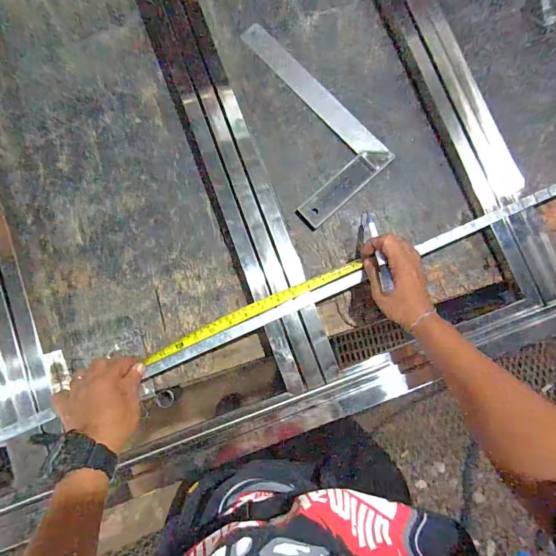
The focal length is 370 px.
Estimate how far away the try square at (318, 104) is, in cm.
62.1
